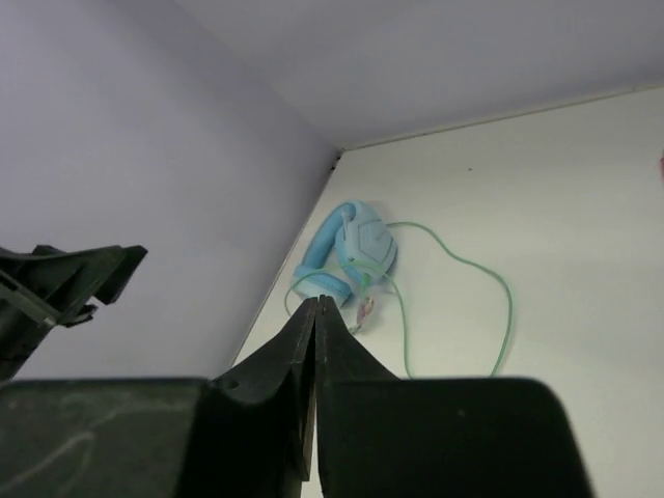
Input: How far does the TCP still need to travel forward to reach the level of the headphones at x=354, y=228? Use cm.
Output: 32.3 cm.
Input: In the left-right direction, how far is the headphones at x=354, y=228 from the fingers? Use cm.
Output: 3.6 cm right.
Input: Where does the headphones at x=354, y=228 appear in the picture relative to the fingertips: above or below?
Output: Above.
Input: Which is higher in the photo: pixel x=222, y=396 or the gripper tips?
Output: The gripper tips.
